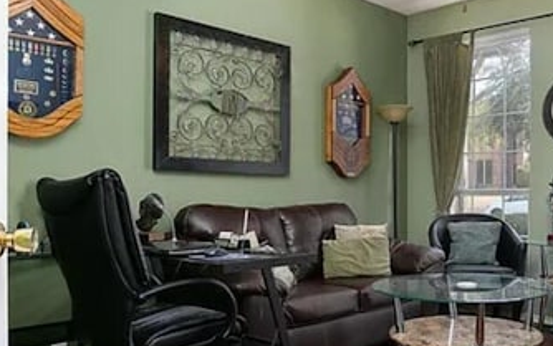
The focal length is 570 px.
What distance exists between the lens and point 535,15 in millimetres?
4567

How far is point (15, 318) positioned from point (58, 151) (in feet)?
3.09

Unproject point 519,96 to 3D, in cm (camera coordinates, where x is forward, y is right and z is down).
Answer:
(477, 214, -68)

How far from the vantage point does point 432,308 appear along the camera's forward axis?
4221 millimetres

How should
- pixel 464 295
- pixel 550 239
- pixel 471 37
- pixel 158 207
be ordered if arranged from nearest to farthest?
pixel 464 295, pixel 158 207, pixel 550 239, pixel 471 37

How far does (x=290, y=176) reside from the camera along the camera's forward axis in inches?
184

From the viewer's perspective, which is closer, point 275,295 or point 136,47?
point 275,295

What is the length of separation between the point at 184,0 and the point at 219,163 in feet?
3.70

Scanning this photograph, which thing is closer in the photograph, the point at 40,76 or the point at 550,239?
the point at 40,76

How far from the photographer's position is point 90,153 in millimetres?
3633

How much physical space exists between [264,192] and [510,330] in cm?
214

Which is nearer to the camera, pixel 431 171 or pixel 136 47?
pixel 136 47

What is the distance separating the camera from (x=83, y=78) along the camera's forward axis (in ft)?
11.9

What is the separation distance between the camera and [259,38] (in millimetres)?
4475

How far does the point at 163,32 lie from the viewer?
3.93 m

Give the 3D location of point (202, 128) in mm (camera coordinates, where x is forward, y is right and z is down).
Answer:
(4134, -492, -309)

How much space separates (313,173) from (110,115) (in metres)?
1.77

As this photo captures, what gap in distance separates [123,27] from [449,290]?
2565 mm

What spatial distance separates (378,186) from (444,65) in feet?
4.25

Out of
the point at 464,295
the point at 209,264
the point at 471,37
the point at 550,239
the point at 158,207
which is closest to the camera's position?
the point at 209,264

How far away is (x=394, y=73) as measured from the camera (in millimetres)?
5522

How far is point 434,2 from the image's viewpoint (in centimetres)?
527

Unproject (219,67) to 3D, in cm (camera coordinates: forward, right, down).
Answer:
(422, -39, -75)
